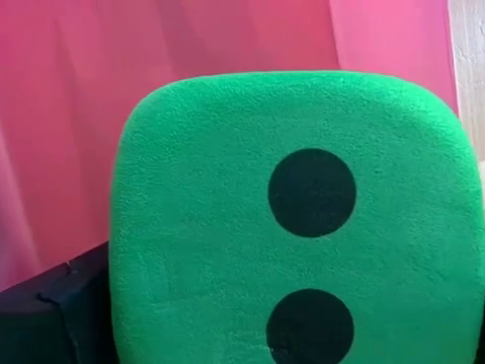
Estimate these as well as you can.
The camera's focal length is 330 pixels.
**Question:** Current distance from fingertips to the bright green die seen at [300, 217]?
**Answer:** The fingertips are 49 mm from the bright green die seen at [300, 217].

